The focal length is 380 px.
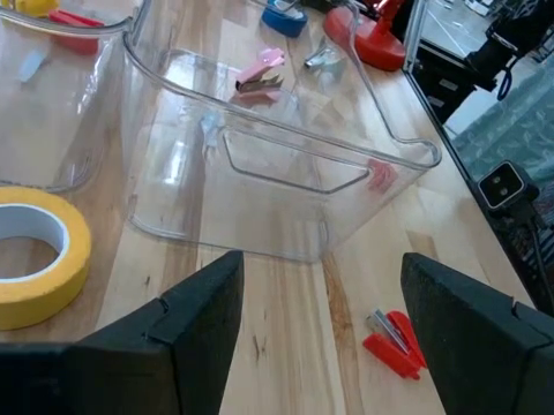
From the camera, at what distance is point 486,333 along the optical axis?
0.07 m

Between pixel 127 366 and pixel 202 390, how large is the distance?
3.2 cm

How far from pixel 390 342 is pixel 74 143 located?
0.841 ft

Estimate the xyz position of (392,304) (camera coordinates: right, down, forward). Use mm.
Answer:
(90, 75, 284)

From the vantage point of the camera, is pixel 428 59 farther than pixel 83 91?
Yes

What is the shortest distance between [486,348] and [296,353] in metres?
0.17

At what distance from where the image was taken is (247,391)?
0.19m

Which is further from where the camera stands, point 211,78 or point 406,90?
point 406,90

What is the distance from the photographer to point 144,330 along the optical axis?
0.06m

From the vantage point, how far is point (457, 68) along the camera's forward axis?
2.487 feet

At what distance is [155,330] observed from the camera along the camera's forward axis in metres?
0.06

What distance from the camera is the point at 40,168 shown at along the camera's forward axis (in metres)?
0.24

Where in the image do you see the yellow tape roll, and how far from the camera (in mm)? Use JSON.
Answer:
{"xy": [4, 249], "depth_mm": 192}

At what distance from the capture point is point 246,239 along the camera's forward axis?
248mm

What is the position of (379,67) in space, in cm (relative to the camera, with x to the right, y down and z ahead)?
(19.1, -26.1, 69.0)

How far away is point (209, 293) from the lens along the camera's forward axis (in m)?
0.08

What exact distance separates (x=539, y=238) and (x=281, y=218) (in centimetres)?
35.8

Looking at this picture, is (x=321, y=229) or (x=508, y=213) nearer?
(x=321, y=229)
